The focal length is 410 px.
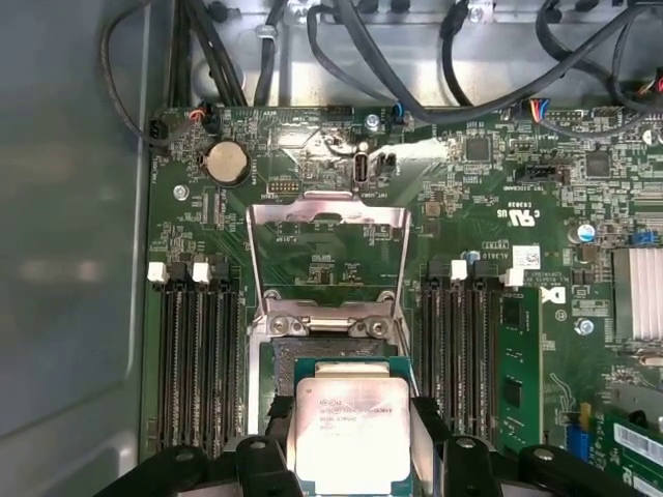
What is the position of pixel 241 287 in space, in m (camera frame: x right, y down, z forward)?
(-0.042, 0.017, 0.199)

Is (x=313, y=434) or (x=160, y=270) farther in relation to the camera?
(x=160, y=270)

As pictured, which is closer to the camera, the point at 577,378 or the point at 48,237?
the point at 48,237

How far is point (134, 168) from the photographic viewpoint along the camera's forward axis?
194 millimetres

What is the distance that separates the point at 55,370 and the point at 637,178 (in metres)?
0.263

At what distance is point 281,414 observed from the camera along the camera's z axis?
0.135m

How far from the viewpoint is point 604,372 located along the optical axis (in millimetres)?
191

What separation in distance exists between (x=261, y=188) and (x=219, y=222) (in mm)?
26

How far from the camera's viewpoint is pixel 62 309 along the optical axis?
0.145 meters

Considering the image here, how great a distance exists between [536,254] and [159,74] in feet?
0.691

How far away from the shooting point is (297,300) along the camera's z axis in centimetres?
19.7

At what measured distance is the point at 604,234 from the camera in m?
0.196

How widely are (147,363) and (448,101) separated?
20.1 centimetres

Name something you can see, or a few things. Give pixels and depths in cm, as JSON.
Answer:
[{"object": "cpu cover", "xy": [330, 206], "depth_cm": 19.7}]

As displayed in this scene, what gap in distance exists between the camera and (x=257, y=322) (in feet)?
0.639

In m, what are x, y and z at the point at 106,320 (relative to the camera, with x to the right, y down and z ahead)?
(-0.094, 0.028, 0.172)

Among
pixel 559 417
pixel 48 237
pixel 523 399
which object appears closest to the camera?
pixel 48 237

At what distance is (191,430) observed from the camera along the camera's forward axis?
0.193 metres
